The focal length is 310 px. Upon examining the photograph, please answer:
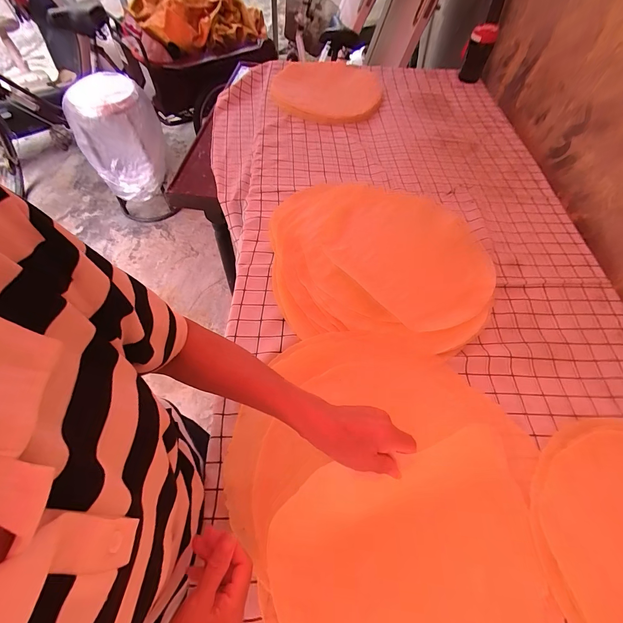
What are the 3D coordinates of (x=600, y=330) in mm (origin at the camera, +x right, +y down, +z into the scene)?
(564, 38, 598)

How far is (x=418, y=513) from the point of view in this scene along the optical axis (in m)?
0.41

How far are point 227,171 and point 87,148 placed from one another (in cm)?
103.6

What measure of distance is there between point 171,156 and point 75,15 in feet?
2.47

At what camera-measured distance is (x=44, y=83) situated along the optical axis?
6.031ft

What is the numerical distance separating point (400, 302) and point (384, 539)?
0.38 meters

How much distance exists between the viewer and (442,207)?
0.74m

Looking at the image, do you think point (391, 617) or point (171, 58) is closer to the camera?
point (391, 617)

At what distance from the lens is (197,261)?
1622 millimetres

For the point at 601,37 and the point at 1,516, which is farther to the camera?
the point at 601,37

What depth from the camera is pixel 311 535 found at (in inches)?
15.79

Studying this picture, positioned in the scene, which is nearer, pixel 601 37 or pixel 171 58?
pixel 601 37

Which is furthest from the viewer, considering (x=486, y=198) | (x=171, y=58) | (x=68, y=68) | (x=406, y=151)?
(x=68, y=68)

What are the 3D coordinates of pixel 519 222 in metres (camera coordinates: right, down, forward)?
(0.505, -0.216, 0.745)

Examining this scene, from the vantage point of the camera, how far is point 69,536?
0.17m

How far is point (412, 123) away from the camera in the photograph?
930 millimetres

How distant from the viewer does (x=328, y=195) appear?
2.501 ft

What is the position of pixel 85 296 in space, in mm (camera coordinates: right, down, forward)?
(-163, -11, 221)

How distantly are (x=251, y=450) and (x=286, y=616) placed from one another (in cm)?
18.8

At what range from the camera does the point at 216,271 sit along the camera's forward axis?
1558mm

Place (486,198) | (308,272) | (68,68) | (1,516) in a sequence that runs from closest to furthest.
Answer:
(1,516), (308,272), (486,198), (68,68)

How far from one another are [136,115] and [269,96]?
70.5 centimetres

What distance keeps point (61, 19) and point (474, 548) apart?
240.0 cm
